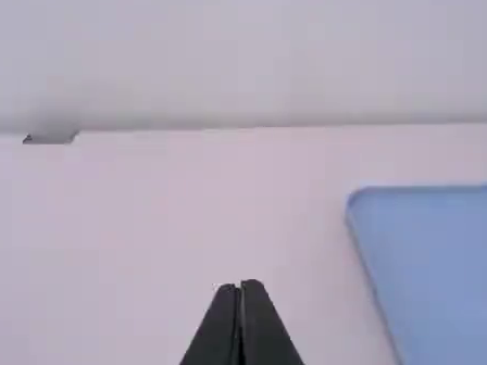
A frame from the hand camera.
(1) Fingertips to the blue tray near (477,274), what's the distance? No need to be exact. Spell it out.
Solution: thirty-three centimetres
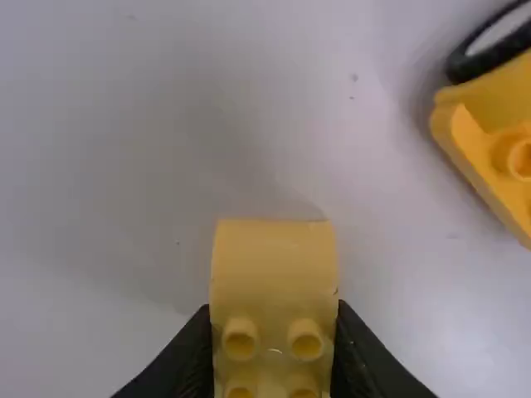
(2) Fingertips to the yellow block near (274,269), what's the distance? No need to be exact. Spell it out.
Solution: three centimetres
